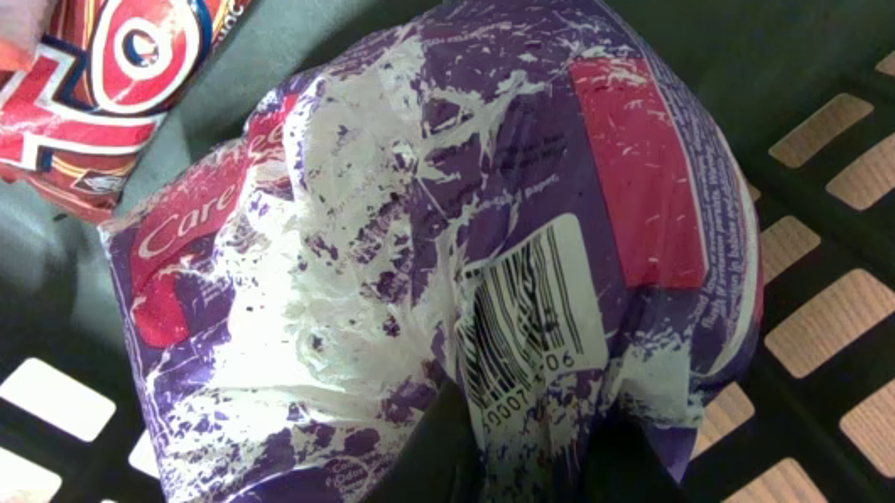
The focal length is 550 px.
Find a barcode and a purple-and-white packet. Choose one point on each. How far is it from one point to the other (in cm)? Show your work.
Barcode: at (519, 336), depth ≈ 6.9 cm
Purple-and-white packet: at (561, 294), depth ≈ 6.9 cm
Offset across the image ≈ 0.8 cm
Depth offset = 6.9 − 6.9 = 0.0 cm
Straight-line distance = √(offset across the image² + depth offset²) = √(0.8² + 0.0²) = 0.8 cm
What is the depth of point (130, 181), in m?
0.160
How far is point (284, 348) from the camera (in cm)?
8.5
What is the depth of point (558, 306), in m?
0.069
